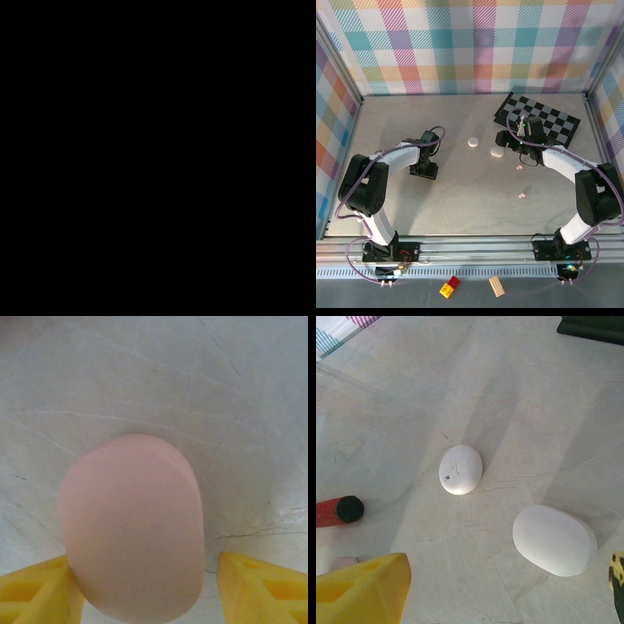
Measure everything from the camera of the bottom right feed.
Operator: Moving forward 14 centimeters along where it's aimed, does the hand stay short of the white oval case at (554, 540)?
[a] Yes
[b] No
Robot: b
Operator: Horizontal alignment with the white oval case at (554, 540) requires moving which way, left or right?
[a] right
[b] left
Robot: a
